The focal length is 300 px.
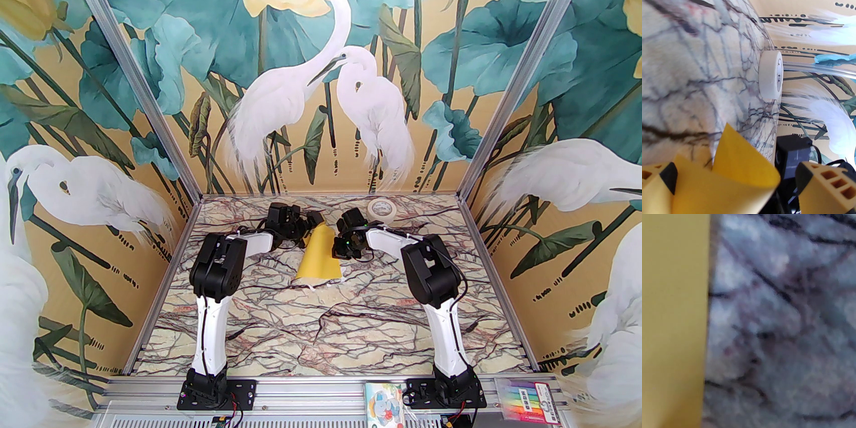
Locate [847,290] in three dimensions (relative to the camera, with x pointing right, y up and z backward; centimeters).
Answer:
(2.6, 0.7, -7.4)

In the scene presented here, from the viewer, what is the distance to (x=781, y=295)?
0.08 meters

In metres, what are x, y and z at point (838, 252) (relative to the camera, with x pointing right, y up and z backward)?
(0.023, 0.016, -0.073)

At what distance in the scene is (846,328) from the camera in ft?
0.25

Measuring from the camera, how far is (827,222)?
0.236ft

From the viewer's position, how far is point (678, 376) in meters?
0.09

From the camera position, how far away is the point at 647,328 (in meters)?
0.08

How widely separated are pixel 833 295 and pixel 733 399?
4.0cm

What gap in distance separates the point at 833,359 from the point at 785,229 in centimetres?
3.6

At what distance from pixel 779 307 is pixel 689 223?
1.28 inches

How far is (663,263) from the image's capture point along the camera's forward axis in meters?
0.08

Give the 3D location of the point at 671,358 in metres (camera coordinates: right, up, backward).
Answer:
(-0.022, -0.011, -0.084)

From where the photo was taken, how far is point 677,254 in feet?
0.26

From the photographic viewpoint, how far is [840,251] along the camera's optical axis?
7.3 centimetres

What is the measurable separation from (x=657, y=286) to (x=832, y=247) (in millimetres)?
48

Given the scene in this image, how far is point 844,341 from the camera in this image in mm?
77

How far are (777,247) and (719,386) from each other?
0.137 feet

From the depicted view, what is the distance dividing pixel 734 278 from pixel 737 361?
23mm
